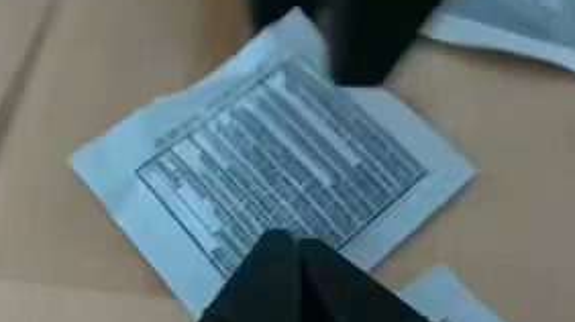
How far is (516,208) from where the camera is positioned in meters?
0.122

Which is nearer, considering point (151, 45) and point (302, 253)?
point (302, 253)

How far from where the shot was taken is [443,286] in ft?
0.369

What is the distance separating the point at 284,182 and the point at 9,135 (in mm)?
54

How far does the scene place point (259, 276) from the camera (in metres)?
0.089

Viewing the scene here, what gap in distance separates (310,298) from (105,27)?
0.277 ft

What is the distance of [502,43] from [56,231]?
9.9cm

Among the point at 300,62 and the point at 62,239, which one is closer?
the point at 62,239

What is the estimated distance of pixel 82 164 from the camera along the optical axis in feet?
0.398

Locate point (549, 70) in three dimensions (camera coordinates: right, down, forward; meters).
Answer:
(0.055, -0.019, 0.142)

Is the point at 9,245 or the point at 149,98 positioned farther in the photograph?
the point at 149,98

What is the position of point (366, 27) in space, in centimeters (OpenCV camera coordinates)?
(1.3, -2.2, 11.1)

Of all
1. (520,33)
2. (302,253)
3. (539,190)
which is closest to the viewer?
(302,253)

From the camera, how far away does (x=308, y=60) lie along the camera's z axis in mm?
138

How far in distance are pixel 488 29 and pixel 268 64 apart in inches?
1.93

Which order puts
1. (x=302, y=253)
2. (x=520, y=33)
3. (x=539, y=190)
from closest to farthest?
(x=302, y=253), (x=539, y=190), (x=520, y=33)

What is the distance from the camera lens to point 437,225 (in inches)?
4.69

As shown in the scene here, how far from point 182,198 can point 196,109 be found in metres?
0.021

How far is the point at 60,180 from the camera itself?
11.9 cm

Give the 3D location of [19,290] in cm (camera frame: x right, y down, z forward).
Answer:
(-4.5, 2.1, 10.7)

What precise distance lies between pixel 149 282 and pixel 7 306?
0.077 ft

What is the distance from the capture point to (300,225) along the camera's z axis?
0.385 ft

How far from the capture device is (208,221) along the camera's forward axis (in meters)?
0.116
